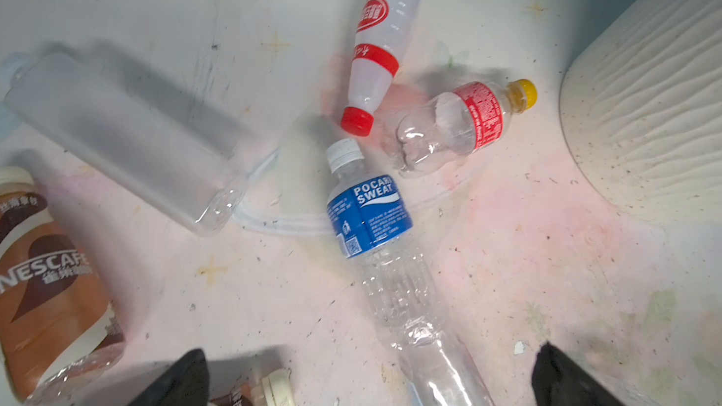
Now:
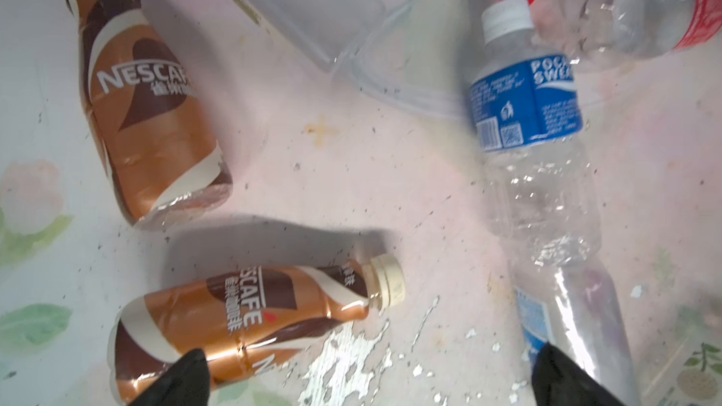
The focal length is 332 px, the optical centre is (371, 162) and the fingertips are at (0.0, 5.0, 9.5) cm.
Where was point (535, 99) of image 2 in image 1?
[362, 215]
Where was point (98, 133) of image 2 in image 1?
out of view
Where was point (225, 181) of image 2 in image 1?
[114, 341]
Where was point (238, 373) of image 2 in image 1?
out of view
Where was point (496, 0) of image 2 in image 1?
[336, 140]
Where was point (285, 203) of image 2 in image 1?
[184, 343]
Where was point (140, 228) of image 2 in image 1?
[34, 404]
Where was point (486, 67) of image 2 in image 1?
[330, 194]
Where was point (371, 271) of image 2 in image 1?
[260, 391]
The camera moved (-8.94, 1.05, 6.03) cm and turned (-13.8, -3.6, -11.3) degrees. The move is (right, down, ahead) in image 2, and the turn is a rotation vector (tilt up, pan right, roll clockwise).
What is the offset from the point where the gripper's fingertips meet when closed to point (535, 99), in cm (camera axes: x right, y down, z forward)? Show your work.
In image 1: (362, 215)
Lens distortion: small
Without the rotation = (362, 215) rotated by (13.8, 3.6, 11.3) degrees = (381, 134)
Disparity in x = 381 − 535 = -154 px
Pixels from centre = 381 − 371 = 10 px
Depth = (focal length × move right − pixels from centre × move ahead) ÷ disparity = (332 × (-8.94) − 10 × 6.03) ÷ (-154) = (-2968.08 − 60.3) ÷ (-154) = -3028.38 ÷ (-154) = 19.7 cm
Right of the camera ≈ 9.8 cm
Down from the camera ≈ -3.5 cm
Offset = (right, down, depth) − fingertips = (9.8, -3.5, 19.7) − (0.0, 5.0, 9.5) = (9.8, -8.5, 10.2) cm
Would closing now pinch that exact spot? no
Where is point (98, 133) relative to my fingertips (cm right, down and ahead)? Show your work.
In image 1: out of view, so can't triangulate
Depth by eye ≈ 18.3 cm
Right of the camera = (x − centre x) × depth ÷ focal length = (98 − 371) × 18.3 ÷ 332 = -15.0 cm
Down from the camera = (y − centre y) × depth ÷ focal length = (133 − 162) × 18.3 ÷ 332 = -1.6 cm
Offset = (right, down, depth) − fingertips = (-15.0, -1.6, 18.3) − (0.0, 5.0, 9.5) = (-15.0, -6.6, 8.8) cm
Would closing now pinch that exact spot? no
